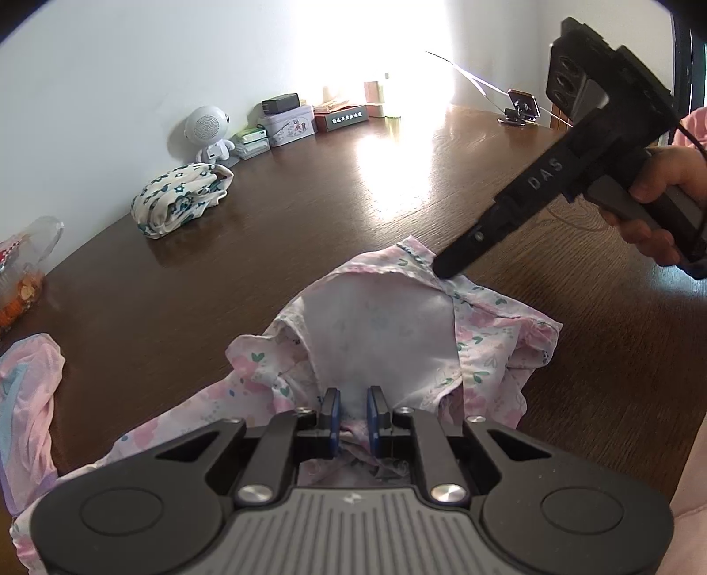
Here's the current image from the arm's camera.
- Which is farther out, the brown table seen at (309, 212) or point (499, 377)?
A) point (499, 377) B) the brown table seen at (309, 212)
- B) the brown table seen at (309, 212)
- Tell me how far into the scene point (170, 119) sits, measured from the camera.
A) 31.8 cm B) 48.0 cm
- B) 48.0 cm
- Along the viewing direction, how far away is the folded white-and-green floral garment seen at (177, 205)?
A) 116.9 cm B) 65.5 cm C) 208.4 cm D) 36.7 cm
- D) 36.7 cm
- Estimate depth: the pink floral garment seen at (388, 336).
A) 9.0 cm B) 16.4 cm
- B) 16.4 cm
